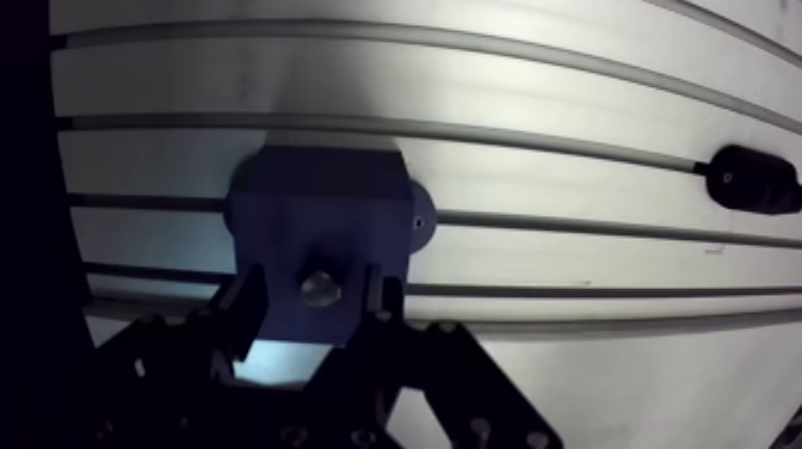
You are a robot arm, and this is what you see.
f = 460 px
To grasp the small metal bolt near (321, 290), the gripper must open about 16 mm.
